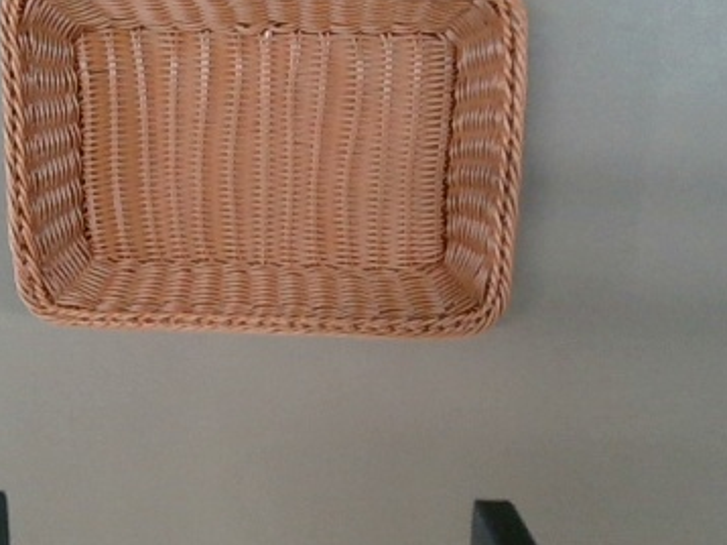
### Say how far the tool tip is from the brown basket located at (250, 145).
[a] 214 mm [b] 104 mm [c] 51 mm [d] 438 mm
d

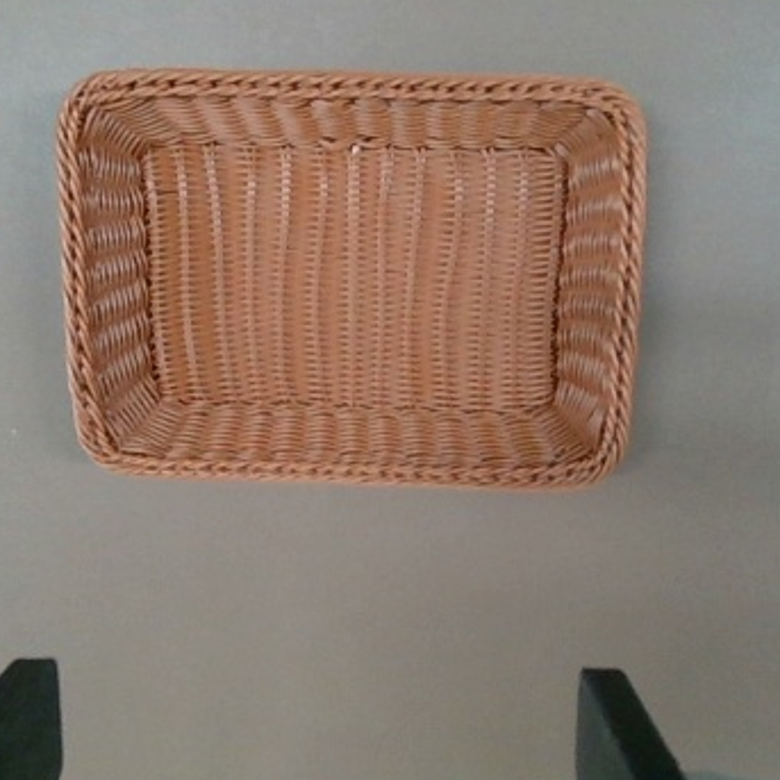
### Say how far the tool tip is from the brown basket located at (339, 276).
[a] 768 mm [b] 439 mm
b

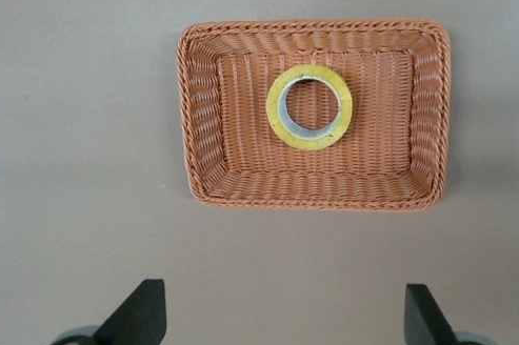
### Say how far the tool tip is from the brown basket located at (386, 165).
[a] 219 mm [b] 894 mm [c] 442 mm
c

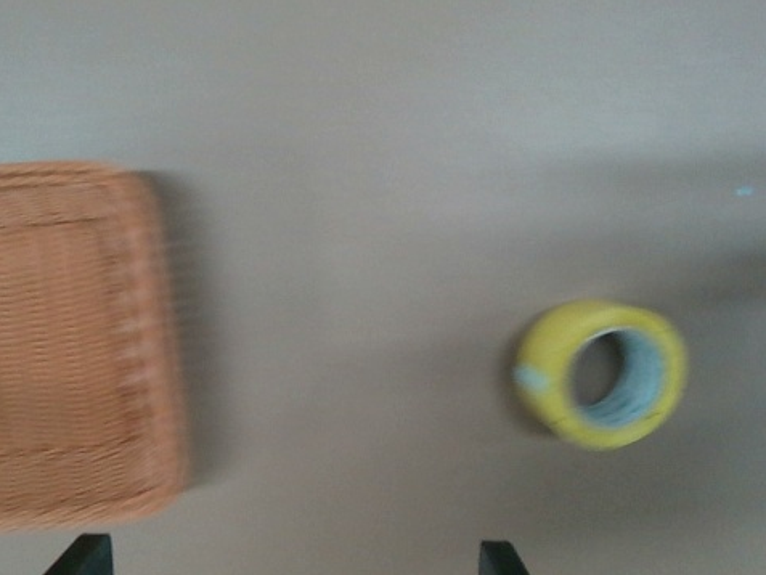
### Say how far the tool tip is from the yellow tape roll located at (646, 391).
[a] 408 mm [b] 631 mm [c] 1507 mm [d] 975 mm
a

